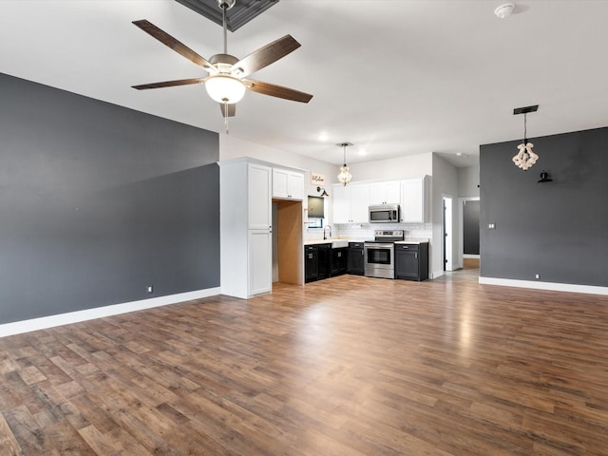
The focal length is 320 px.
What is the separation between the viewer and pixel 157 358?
306 centimetres

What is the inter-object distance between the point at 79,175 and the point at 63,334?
80.9 inches

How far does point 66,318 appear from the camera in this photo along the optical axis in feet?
13.8

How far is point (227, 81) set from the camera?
8.21 ft

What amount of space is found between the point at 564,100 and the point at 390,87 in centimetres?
260

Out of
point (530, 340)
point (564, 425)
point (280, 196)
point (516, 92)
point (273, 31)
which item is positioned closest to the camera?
point (564, 425)

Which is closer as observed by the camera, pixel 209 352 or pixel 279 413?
pixel 279 413

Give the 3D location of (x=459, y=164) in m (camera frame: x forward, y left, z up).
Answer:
(9.19, -4.41, 1.79)

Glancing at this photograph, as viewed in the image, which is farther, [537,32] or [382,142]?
[382,142]

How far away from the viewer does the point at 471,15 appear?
8.81 ft

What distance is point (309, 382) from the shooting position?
8.45ft

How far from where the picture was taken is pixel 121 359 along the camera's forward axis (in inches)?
120

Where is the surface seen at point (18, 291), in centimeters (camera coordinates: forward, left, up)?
(383, 338, -75)

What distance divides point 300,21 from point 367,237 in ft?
21.1

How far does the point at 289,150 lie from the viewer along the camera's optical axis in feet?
24.3

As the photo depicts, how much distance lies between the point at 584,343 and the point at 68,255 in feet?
20.2

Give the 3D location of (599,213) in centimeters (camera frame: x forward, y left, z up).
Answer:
(587, -537, 27)

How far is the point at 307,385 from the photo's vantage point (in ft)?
8.29

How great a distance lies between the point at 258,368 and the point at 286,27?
2990 mm

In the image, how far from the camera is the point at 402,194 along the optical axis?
25.1ft

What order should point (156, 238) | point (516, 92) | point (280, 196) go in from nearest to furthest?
1. point (516, 92)
2. point (156, 238)
3. point (280, 196)

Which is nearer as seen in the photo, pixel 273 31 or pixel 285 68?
pixel 273 31

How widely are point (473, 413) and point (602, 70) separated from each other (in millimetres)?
4064
